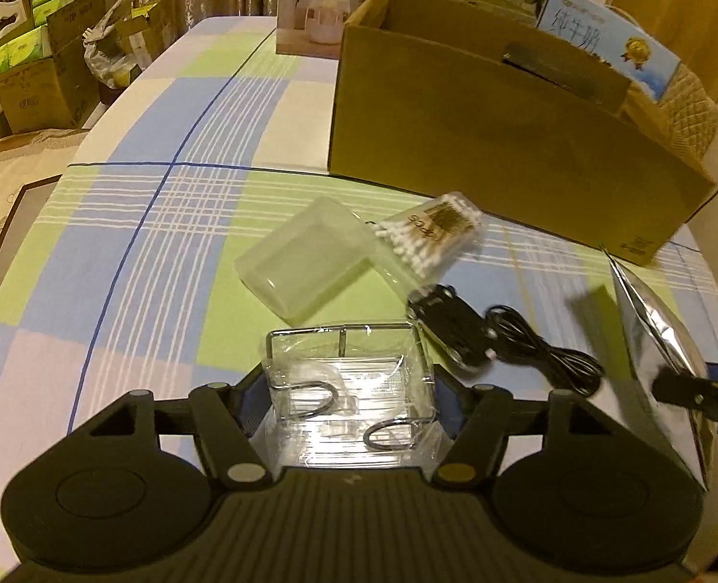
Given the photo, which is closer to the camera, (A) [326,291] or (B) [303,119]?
(A) [326,291]

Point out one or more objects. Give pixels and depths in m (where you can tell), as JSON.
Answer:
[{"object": "translucent plastic case", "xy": [308, 261], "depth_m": 0.230}, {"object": "coiled cable", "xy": [550, 353]}, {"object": "cardboard box", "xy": [482, 137], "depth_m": 0.225}]

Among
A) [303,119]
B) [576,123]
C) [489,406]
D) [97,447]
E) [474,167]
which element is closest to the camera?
[97,447]

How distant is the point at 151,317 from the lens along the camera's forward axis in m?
0.193

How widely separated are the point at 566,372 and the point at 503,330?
0.180 ft

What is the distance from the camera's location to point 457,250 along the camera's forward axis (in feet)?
0.795

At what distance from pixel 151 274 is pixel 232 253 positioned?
5.7cm

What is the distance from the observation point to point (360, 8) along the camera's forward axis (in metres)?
0.201

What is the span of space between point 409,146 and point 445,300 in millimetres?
116

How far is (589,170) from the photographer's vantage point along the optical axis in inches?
8.70

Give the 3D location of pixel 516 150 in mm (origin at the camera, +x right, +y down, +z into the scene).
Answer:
(114, -100, 226)

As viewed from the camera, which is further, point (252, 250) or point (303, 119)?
point (303, 119)

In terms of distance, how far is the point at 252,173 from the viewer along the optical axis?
27.2cm

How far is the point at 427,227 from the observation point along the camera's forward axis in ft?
0.791

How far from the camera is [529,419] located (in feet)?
0.287

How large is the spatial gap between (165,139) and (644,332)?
1.334ft

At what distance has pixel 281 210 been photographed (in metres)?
0.255

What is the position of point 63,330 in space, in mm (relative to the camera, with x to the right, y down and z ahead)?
(-191, 27, 174)
